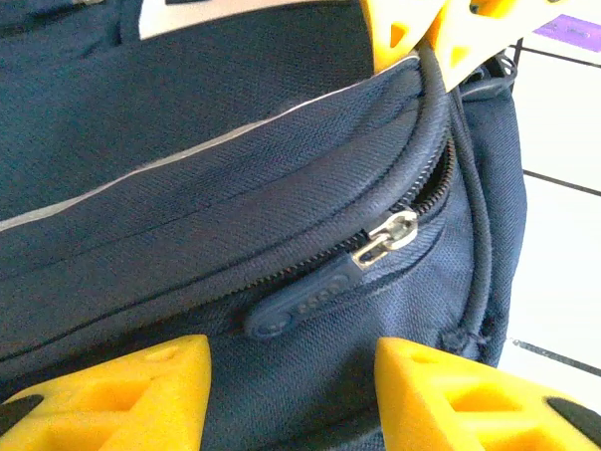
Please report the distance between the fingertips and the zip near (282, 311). 14 millimetres
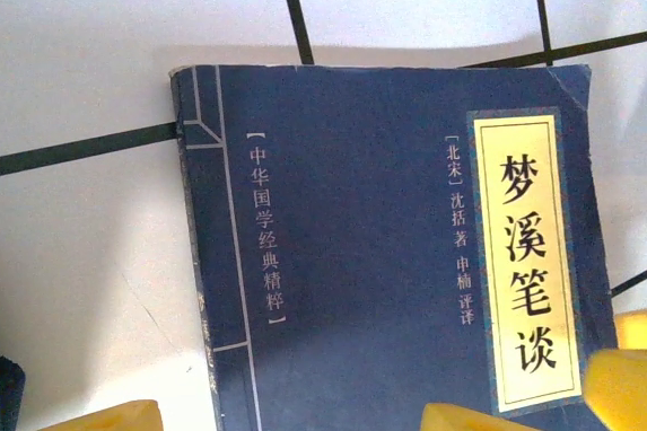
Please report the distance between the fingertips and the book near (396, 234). 61 millimetres
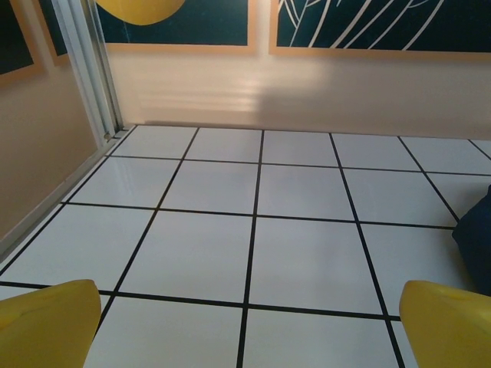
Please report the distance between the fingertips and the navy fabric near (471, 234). 225 millimetres
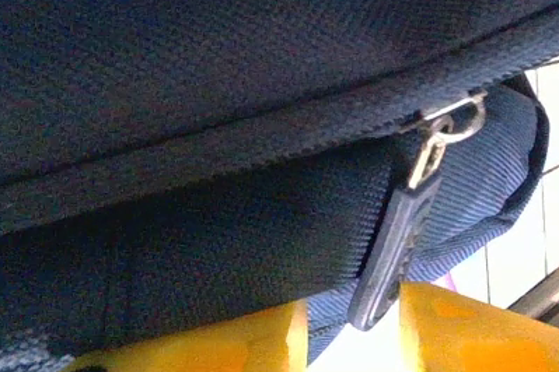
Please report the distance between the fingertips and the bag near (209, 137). 49 millimetres
